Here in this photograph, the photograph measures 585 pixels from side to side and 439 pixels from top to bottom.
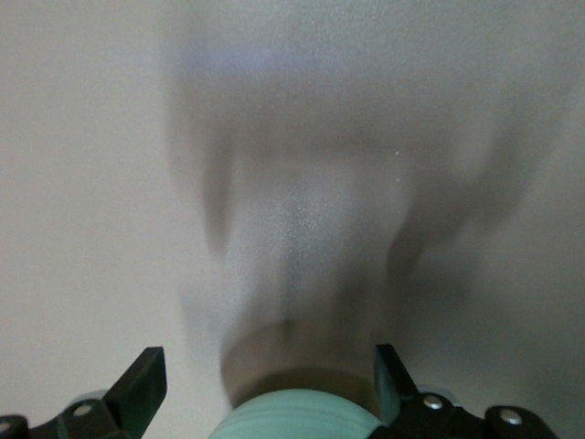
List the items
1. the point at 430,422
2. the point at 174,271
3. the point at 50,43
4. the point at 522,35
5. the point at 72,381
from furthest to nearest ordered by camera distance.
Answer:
the point at 72,381 → the point at 174,271 → the point at 50,43 → the point at 522,35 → the point at 430,422

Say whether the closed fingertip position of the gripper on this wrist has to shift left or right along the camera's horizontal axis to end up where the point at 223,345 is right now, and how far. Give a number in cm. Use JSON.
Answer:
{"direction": "left", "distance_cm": 3.1}

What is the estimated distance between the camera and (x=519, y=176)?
5.71 inches

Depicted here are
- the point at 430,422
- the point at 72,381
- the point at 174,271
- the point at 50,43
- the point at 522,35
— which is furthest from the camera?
the point at 72,381

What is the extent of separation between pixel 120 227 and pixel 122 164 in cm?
3.5

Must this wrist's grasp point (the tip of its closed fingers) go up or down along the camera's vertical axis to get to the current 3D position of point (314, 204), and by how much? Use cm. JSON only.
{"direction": "up", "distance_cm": 6.7}

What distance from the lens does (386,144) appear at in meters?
0.147

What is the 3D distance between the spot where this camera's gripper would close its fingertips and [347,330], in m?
0.048

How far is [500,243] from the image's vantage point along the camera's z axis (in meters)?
0.158

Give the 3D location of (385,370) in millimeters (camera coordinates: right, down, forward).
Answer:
(33, 55, 129)

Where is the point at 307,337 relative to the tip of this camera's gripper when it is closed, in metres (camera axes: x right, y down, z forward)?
(0.018, 0.006, 0.033)

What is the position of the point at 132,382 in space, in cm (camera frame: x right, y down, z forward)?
(-5.5, 5.5, 11.9)

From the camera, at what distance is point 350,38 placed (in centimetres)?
13.3

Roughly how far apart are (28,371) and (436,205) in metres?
0.287

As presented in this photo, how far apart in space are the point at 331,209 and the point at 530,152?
84mm

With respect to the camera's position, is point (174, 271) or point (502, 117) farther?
point (174, 271)

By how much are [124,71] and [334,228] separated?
0.375 ft

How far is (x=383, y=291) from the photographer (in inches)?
6.99

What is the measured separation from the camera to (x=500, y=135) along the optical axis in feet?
0.457

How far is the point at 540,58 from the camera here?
127 millimetres

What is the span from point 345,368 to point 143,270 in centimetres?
12.6

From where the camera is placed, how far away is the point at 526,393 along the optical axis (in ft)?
0.630

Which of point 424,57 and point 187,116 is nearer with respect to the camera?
point 424,57

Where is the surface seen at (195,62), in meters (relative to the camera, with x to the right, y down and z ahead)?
(-0.041, -0.065, 0.144)

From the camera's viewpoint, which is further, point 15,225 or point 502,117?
point 15,225

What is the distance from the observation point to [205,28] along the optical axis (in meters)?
0.138

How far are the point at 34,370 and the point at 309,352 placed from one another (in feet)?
0.645
